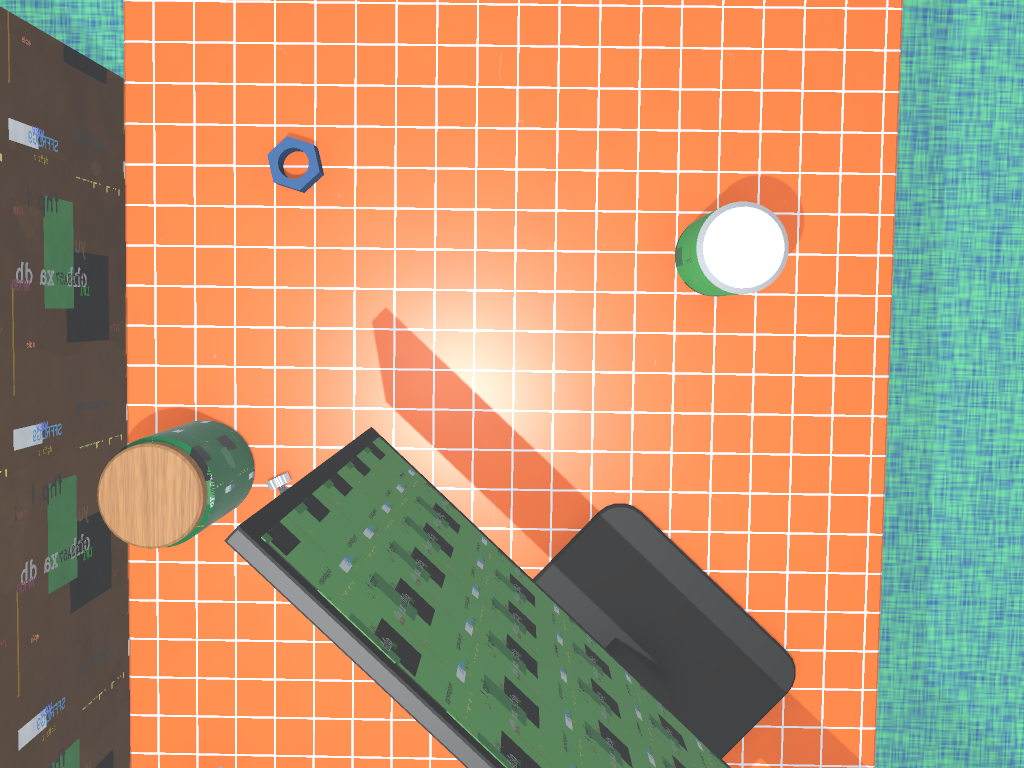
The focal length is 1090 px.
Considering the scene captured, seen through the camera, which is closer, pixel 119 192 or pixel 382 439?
pixel 382 439

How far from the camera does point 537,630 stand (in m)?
0.657

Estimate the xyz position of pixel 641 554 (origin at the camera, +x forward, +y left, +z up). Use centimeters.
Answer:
(90.6, -10.8, -14.2)

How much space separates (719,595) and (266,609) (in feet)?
1.250

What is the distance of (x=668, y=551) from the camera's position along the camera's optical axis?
90.5 cm

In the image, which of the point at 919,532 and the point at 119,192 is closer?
the point at 119,192

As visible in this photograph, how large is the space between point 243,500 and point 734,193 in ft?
1.573

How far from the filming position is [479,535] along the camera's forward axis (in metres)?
0.755

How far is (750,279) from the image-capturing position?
77.8 cm

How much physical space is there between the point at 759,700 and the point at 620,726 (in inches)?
12.99

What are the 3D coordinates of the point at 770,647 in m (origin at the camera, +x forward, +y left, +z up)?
(0.909, -0.216, -0.220)

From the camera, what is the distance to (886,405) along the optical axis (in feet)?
2.970

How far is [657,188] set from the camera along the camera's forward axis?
89.6 cm

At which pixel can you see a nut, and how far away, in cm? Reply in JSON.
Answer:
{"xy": [279, 160], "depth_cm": 88.2}

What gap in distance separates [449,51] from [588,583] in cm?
45.3

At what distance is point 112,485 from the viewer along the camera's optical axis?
772 mm

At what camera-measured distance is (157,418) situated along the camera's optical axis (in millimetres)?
913

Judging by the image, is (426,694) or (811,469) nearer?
(426,694)
